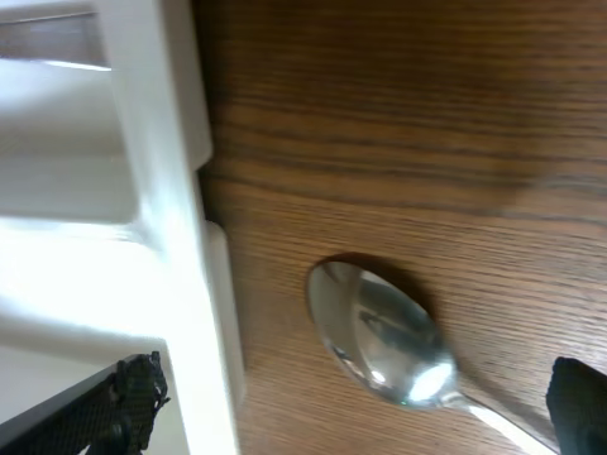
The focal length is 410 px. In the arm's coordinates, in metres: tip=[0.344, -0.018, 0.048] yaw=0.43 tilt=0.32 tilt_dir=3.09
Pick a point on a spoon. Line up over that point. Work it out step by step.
Spoon: pixel (381, 335)
Where the gripper would land: (395, 282)
Offset right in the image: about -0.004 m
Offset up in the image: about -0.019 m
Image right, in the arm's axes = (cos(yaw), sin(yaw)) = (cos(0.43), sin(0.43)) = (0.909, 0.417)
Image up, in the arm's axes = (-sin(yaw), cos(yaw)) = (-0.417, 0.909)
Move = offset right * image right + offset up * image up = -0.004 * (0.909, 0.417) + (-0.019) * (-0.417, 0.909) = (0.004, -0.019) m
Target = tip + move = (0.344, -0.018) + (0.004, -0.019) = (0.348, -0.037) m
Distance to move = sqrt(0.004^2 + (-0.019)^2) = 0.019 m
Lined up before moving (within 0.02 m)? 0.019 < 0.02, so yes
